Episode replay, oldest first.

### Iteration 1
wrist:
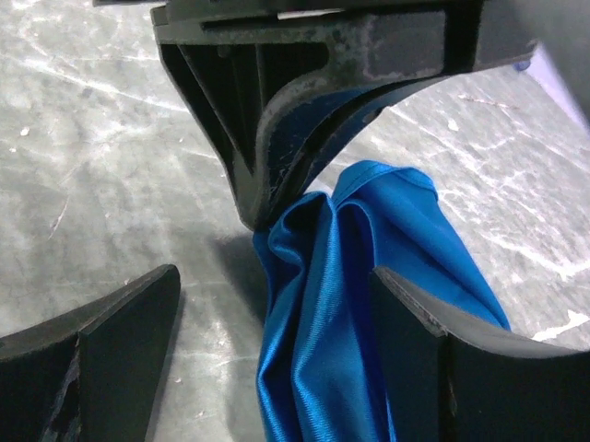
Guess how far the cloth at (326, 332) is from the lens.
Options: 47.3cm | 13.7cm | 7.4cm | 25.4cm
13.7cm
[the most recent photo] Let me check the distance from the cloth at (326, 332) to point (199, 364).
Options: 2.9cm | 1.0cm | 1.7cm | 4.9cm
4.9cm
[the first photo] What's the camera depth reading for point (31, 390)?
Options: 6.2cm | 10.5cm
6.2cm

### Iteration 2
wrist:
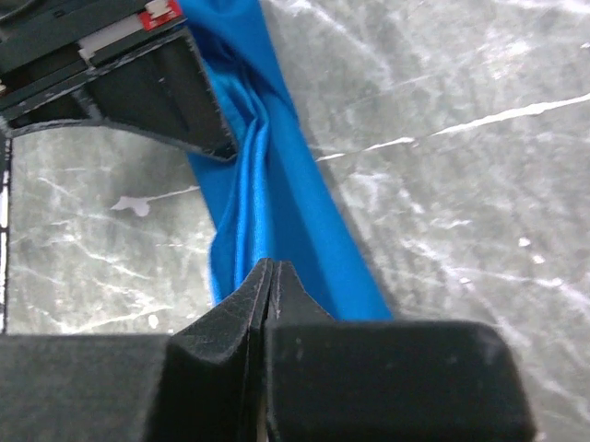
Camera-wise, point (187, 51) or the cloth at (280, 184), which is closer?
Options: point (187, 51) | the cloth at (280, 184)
point (187, 51)
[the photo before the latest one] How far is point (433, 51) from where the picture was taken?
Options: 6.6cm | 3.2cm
6.6cm
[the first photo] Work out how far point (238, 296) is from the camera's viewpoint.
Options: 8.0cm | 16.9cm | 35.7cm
16.9cm

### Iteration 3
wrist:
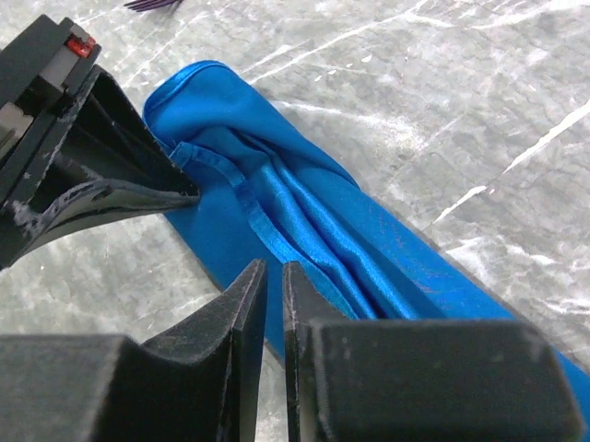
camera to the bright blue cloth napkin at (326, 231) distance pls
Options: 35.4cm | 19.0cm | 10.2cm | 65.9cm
19.0cm

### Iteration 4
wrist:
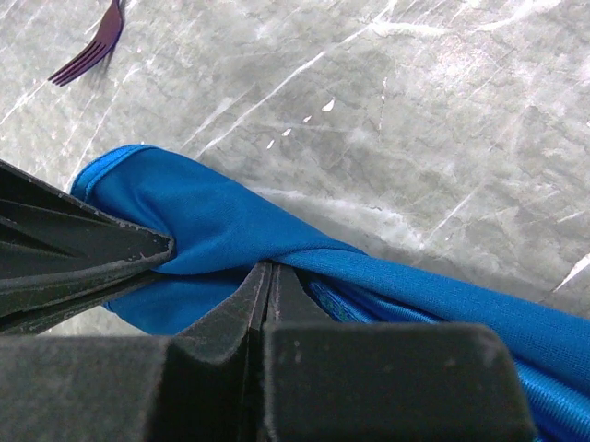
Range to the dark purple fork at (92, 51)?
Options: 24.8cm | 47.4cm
24.8cm
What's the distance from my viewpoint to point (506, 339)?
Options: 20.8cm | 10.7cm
10.7cm
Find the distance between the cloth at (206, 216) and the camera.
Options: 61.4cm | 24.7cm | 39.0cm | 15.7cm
15.7cm

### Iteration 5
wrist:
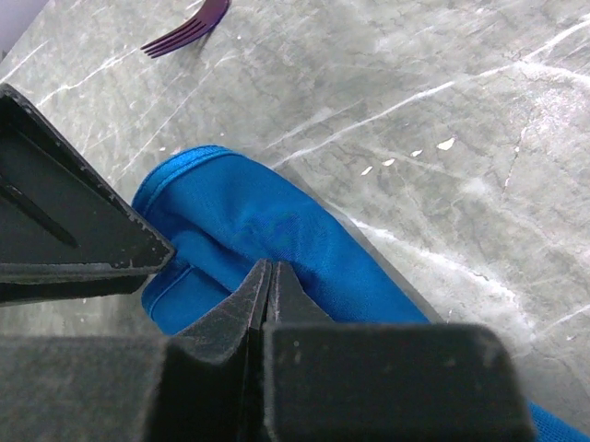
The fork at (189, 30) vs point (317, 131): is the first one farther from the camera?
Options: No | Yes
Yes

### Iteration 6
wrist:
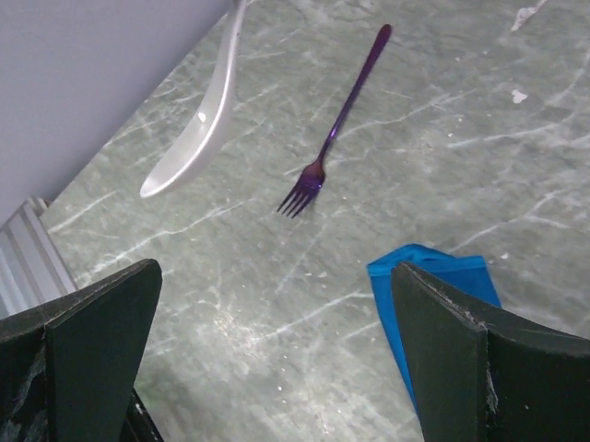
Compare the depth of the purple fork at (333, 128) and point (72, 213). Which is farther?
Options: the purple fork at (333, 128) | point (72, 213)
point (72, 213)
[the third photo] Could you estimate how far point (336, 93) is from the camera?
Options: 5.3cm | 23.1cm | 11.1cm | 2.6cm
23.1cm
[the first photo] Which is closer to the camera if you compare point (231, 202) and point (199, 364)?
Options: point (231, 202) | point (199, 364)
point (199, 364)
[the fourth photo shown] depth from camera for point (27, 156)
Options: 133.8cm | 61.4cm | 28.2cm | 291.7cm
28.2cm
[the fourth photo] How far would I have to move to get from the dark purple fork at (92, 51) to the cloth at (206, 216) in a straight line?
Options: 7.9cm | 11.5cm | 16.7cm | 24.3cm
16.7cm
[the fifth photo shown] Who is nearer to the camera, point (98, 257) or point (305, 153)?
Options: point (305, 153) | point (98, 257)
point (98, 257)
